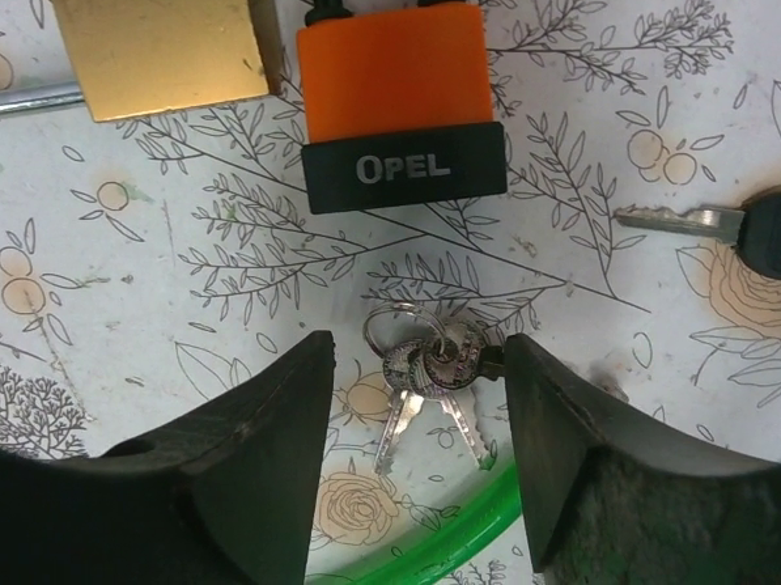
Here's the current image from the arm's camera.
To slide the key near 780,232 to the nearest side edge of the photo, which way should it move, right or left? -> right
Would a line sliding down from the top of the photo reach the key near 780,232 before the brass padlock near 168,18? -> no
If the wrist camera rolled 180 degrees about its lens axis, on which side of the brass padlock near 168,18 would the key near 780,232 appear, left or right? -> left
